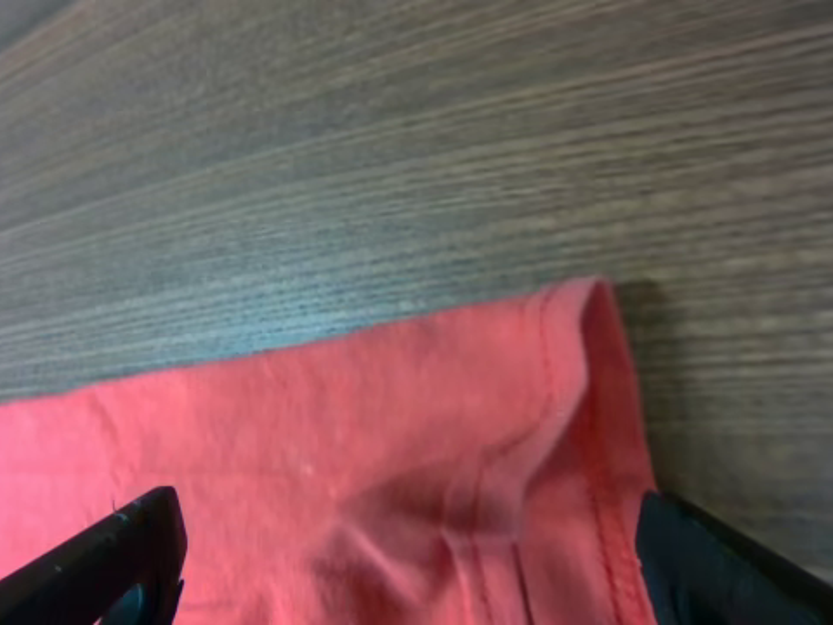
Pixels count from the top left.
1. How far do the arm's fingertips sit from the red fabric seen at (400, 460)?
About 4.2 centimeters from the red fabric seen at (400, 460).
